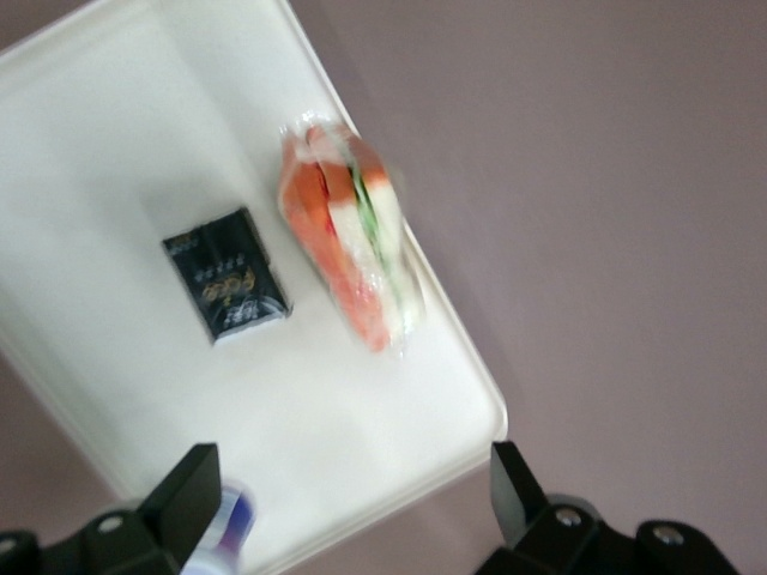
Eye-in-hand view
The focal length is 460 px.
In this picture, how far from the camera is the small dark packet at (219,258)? 27.8 centimeters.
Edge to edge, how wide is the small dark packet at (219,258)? 5.1 centimeters.
